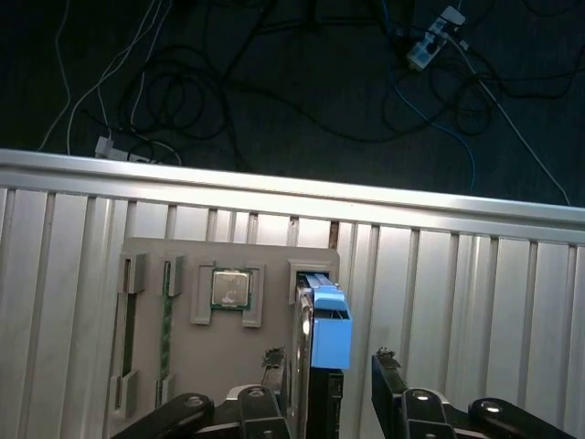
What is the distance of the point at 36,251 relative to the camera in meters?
0.346

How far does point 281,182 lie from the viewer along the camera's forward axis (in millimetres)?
354

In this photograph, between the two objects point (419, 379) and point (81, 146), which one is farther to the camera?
point (81, 146)

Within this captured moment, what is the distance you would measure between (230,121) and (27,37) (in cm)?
75.8

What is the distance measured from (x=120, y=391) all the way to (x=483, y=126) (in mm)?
1284

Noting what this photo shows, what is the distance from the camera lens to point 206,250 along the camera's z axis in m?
0.342

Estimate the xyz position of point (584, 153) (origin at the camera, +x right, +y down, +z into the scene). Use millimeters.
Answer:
(990, -240, 1211)

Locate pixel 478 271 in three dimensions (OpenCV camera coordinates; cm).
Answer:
(18.4, 4.7, 35.5)

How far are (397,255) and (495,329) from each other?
0.122m

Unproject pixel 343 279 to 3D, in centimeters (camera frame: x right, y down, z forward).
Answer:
(4.9, 5.4, 35.3)

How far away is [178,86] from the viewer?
1.194 meters

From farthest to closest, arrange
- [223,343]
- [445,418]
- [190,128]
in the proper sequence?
1. [190,128]
2. [223,343]
3. [445,418]

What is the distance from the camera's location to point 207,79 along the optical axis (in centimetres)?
119.2

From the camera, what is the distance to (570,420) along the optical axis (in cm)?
35.1

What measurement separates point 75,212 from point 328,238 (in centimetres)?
24.8

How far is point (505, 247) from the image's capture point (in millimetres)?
356

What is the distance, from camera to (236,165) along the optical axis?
1182mm

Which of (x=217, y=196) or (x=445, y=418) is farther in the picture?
(x=217, y=196)

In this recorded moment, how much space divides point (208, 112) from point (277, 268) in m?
0.974

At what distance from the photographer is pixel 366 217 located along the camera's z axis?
13.98 inches

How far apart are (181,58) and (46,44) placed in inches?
18.54

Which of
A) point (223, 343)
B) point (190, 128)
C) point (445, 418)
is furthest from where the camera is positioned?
point (190, 128)

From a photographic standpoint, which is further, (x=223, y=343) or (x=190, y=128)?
(x=190, y=128)
